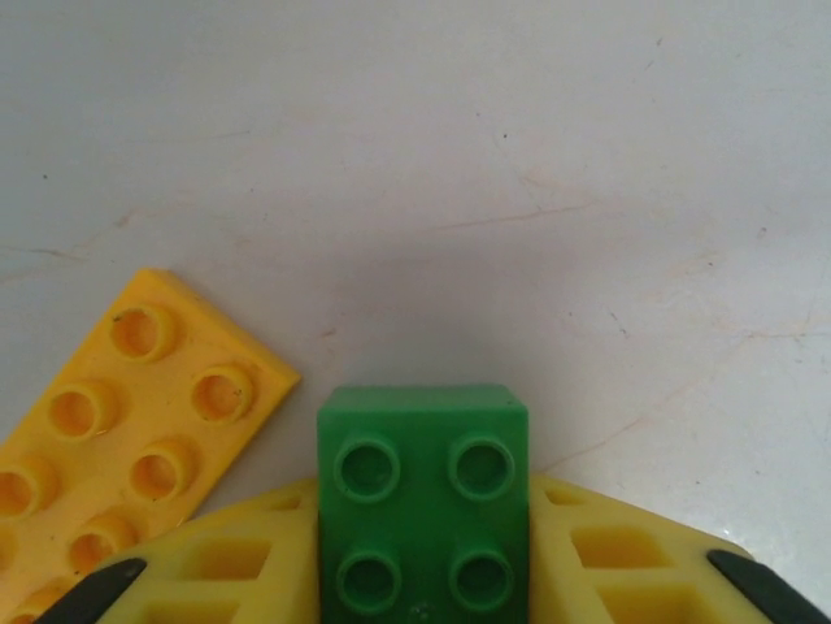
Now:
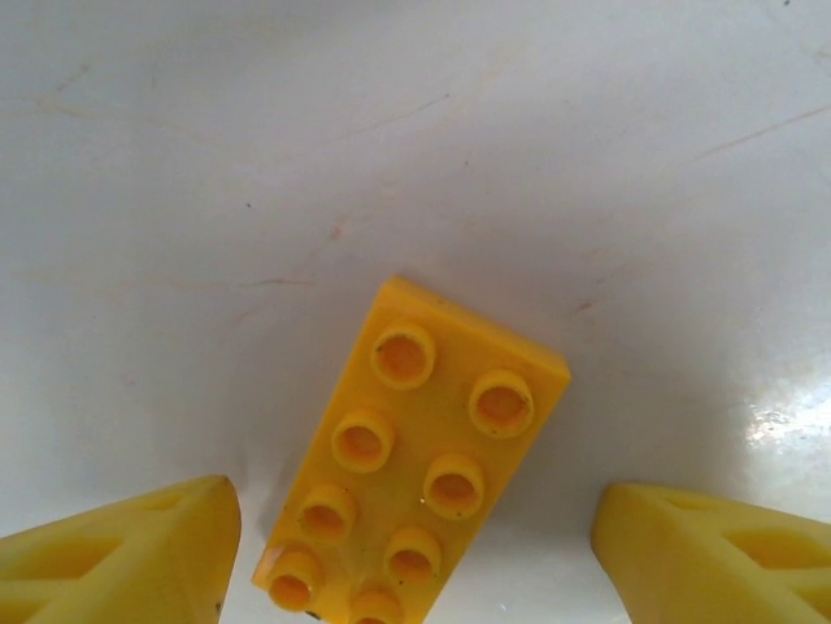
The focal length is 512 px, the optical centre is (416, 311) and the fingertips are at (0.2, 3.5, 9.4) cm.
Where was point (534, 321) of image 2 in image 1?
[282, 337]
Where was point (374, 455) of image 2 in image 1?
[85, 425]
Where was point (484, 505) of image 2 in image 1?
[183, 491]
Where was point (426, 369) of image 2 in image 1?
[157, 348]
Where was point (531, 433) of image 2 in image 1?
[244, 429]
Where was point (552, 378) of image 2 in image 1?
[274, 383]
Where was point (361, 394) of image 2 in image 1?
[90, 362]
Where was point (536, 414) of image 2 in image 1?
[250, 409]
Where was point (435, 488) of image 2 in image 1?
[137, 468]
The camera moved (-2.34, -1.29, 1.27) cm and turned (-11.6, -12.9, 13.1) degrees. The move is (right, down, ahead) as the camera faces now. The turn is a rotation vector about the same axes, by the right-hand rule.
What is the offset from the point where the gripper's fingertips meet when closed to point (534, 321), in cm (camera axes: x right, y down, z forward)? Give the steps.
Match in image 1: (282, 337)
Lens distortion: small
Corrected for the turn = (282, 337) rotated by (11.6, 12.9, -13.1) degrees = (397, 250)
Shift in x = 397 − 534 = -137 px
Pixels from centre = 397 − 416 = -19 px
Depth = (focal length × move right − pixels from centre × move ahead) ÷ shift = (512 × (-2.34) − (-19) × 1.27) ÷ (-137) = (-1198.08 − (-24.13)) ÷ (-137) = -1173.95 ÷ (-137) = 8.6 cm
Right of the camera = (x − centre x) × depth ÷ focal length = (534 − 416) × 8.6 ÷ 512 = 2.0 cm
Down from the camera = (y − centre y) × depth ÷ focal length = (321 − 311) × 8.6 ÷ 512 = 0.2 cm
From the fingertips = (right, down, depth) − fingertips = (2.0, 0.2, 8.6) − (0.2, 3.5, 9.4) = (1.8, -3.3, -0.8) cm
Would closing now pinch that exact spot? no
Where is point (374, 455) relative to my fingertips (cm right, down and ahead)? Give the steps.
Match in image 1: (85, 425)
Lens distortion: small
Corrected for the turn = (85, 425) rotated by (11.6, 12.9, -13.1) degrees = (255, 364)
Shift in x = 255 − 374 = -119 px
Pixels from centre = 255 − 416 = -161 px
Depth = (focal length × move right − pixels from centre × move ahead) ÷ shift = (512 × (-2.34) − (-161) × 1.27) ÷ (-119) = (-1198.08 − (-204.47)) ÷ (-119) = -993.61 ÷ (-119) = 8.3 cm
Right of the camera = (x − centre x) × depth ÷ focal length = (374 − 416) × 8.3 ÷ 512 = -0.7 cm
Down from the camera = (y − centre y) × depth ÷ focal length = (455 − 311) × 8.3 ÷ 512 = 2.3 cm
From the fingertips = (right, down, depth) − fingertips = (-0.7, 2.3, 8.3) − (0.2, 3.5, 9.4) = (-0.9, -1.2, -1.1) cm
Would closing now pinch that exact spot? maybe
